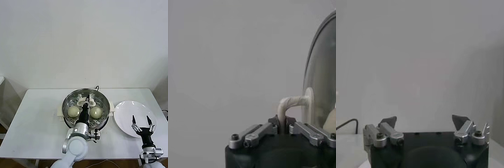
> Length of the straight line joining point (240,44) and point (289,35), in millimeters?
186 mm or so.
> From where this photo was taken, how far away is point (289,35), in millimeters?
Somewhere near 553 mm.
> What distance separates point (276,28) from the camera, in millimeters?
558 mm from the camera.
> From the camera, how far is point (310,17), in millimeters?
The camera is 542 mm from point (310,17).
